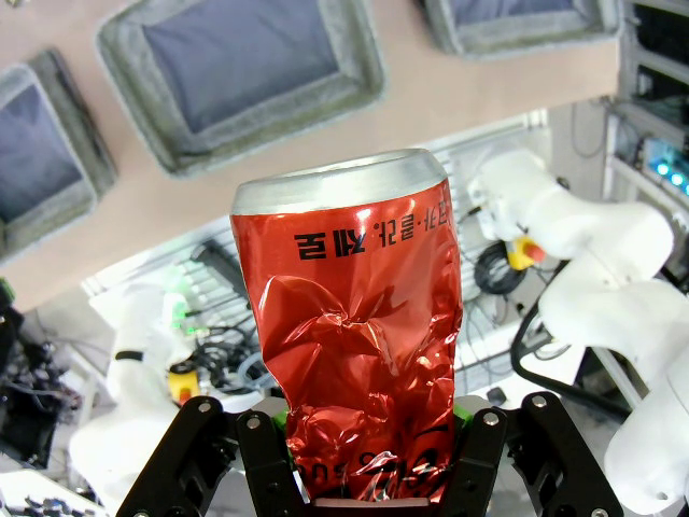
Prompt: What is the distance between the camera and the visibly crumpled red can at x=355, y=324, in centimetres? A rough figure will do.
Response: Depth: 9 cm.

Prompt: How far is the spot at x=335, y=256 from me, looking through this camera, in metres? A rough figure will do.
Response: Estimated at 0.08 m.

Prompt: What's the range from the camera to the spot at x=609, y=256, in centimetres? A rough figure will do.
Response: Its depth is about 47 cm.

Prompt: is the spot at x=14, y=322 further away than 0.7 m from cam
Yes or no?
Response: yes

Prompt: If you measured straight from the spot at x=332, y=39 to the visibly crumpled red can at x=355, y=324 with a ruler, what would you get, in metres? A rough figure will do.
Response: It comes to 0.45 m.

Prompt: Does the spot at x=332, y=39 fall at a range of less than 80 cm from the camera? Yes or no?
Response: yes

